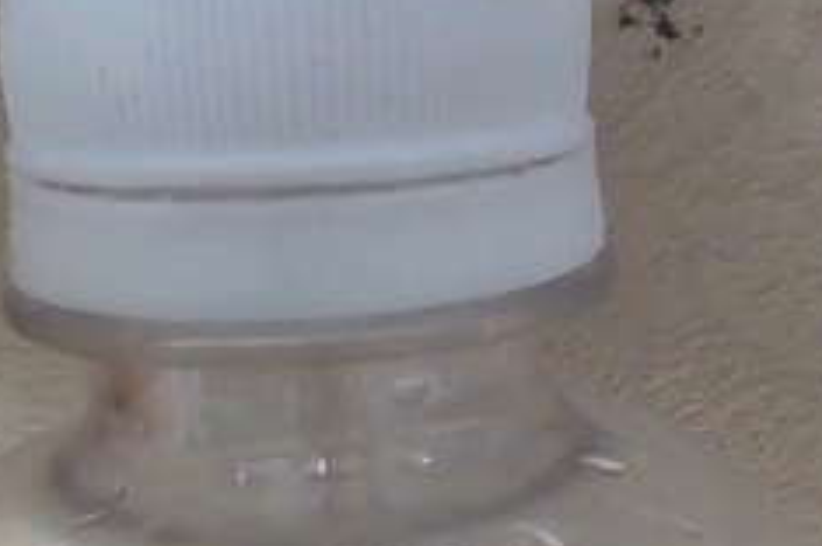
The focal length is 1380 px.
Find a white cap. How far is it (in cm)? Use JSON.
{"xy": [302, 54], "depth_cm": 6.1}
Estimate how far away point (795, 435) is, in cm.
10.7
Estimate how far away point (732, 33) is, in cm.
10.0
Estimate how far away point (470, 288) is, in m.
0.065
